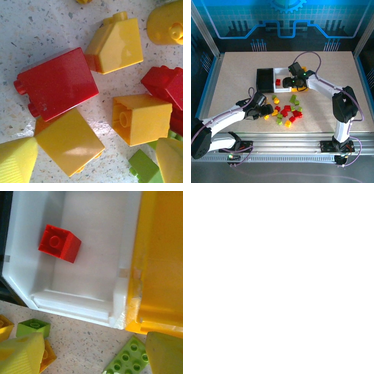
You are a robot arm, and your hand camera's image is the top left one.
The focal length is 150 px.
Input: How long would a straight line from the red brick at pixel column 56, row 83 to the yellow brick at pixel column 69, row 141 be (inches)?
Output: 1.5in
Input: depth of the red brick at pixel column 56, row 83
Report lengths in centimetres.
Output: 8.8cm
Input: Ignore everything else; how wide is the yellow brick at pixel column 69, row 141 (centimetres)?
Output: 3.1cm
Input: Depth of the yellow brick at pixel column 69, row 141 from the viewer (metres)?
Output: 0.097m
